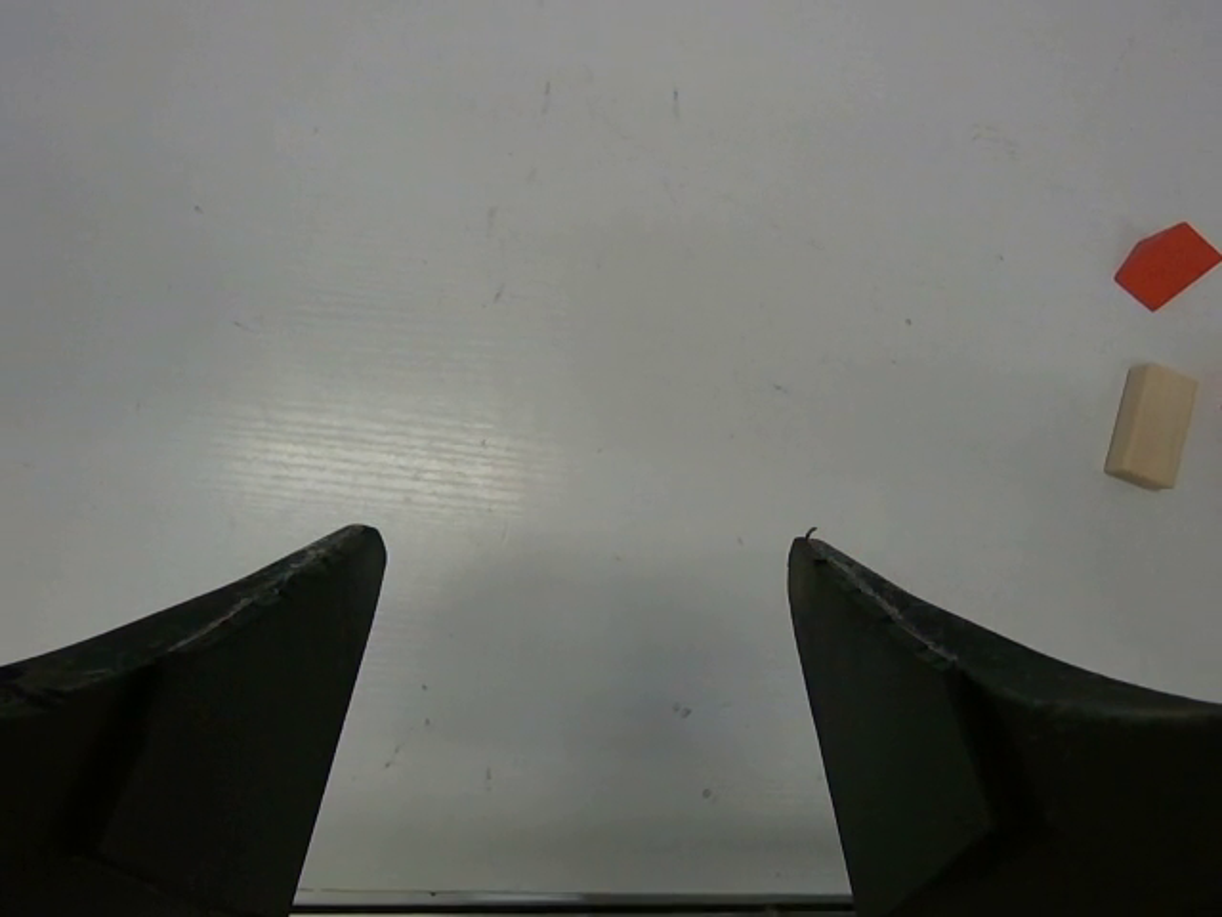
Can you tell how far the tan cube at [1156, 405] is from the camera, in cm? 38.1 cm, roughly.
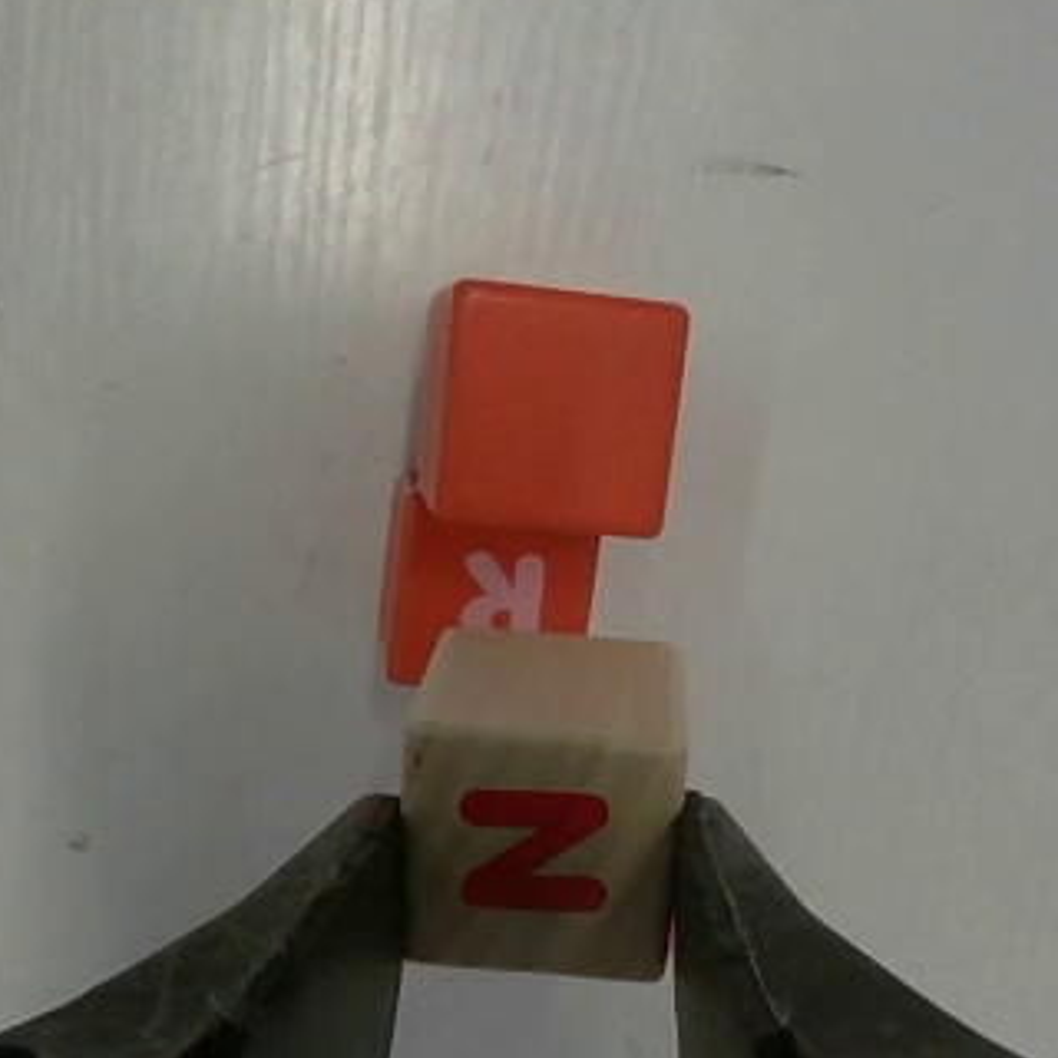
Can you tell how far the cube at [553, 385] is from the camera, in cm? 16.0 cm, roughly.
